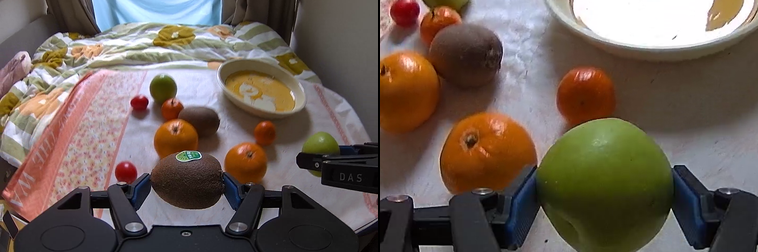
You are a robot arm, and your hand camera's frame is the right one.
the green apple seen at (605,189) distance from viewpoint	11.4 cm.
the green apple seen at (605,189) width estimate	4.5 cm.
